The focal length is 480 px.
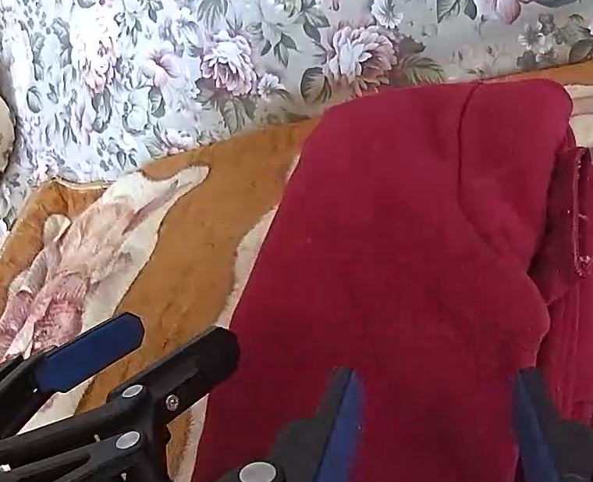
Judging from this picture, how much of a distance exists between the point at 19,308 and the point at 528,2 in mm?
687

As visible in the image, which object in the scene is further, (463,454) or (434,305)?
(434,305)

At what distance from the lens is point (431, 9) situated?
38.7 cm

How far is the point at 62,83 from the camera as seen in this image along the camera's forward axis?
0.670 m

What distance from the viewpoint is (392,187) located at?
0.735 feet

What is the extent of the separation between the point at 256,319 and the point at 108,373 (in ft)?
0.763

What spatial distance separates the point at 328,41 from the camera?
449 millimetres

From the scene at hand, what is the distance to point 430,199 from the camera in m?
0.206

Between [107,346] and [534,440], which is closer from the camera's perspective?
[534,440]

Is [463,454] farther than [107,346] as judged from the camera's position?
No

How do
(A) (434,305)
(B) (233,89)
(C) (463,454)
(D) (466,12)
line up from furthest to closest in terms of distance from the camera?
(B) (233,89)
(D) (466,12)
(A) (434,305)
(C) (463,454)

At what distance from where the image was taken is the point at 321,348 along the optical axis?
0.194 m

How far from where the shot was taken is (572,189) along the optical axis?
0.577 feet

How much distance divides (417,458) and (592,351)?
0.283 ft

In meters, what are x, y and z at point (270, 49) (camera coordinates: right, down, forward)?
(-0.036, -0.198, 0.479)

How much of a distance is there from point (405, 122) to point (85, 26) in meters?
0.566

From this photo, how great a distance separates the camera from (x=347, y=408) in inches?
3.99

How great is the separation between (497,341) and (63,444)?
144 millimetres

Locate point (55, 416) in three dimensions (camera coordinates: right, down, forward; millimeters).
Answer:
(-235, 154, 390)

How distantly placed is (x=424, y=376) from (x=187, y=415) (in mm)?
202

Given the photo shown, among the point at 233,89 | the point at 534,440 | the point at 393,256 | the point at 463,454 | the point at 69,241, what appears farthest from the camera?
the point at 69,241

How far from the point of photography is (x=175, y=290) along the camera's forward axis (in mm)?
407

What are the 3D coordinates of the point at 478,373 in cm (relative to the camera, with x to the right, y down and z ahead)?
(6.0, 4.5, 14.9)
